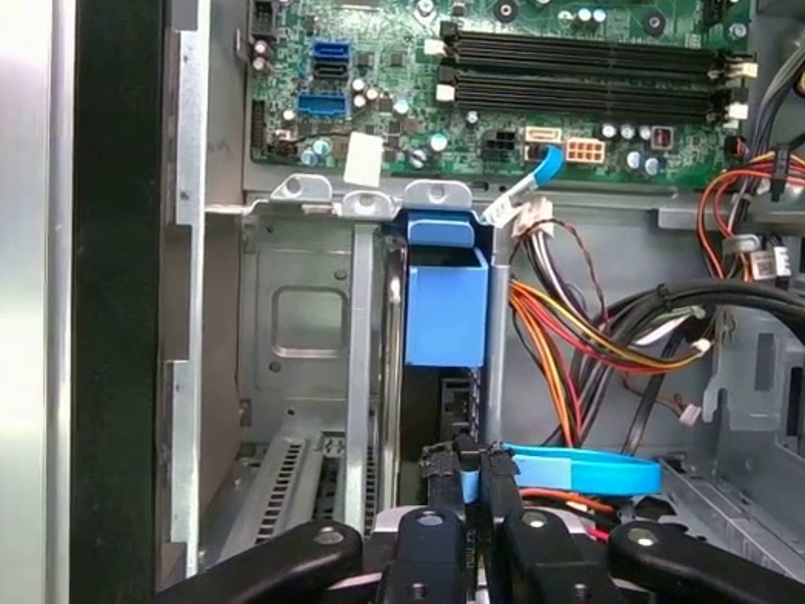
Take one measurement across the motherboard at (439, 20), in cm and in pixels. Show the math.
Physical span ≈ 24.6 cm
Endpoints: (252, 17), (749, 26)
Apparent span = √((749 − 252)² + (26 − 17)²) = 497 px
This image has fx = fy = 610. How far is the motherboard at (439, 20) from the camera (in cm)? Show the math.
Depth = focal length × physical span / apparent span = 610 × 24.6 / 497 = 30.2 cm
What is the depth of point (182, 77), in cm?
14.0
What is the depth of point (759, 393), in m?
0.274
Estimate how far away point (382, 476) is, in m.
0.165
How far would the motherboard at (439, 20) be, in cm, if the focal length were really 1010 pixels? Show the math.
Depth = focal length × physical span / apparent span = 1010 × 24.6 / 497 = 50.0 cm
